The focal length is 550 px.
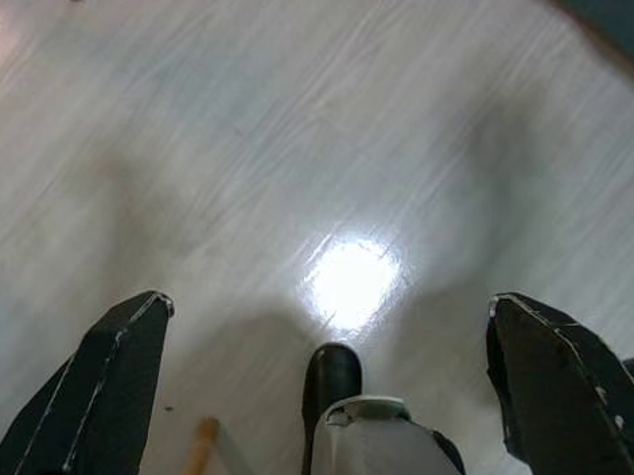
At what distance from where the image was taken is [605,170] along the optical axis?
70.8cm

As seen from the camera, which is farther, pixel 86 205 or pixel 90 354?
pixel 86 205

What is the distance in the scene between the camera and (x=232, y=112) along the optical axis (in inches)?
26.63

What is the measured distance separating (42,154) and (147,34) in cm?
19.6

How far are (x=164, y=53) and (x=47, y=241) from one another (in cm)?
27.3

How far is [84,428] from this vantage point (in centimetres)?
7.0

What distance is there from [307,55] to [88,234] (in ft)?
1.15

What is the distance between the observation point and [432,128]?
0.69 meters

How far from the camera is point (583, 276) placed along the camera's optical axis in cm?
70.3

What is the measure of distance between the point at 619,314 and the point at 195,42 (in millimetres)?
631

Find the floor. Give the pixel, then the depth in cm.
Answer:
(265, 121), 67.9 cm

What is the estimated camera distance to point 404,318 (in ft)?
2.24

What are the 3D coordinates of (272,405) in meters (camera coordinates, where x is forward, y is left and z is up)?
(0.668, 0.055, -0.205)

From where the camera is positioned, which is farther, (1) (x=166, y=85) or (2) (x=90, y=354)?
(1) (x=166, y=85)

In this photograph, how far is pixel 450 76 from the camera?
0.69 meters

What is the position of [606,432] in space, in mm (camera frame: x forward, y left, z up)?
(74, -39, -26)

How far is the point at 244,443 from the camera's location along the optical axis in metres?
0.66

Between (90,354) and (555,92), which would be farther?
(555,92)
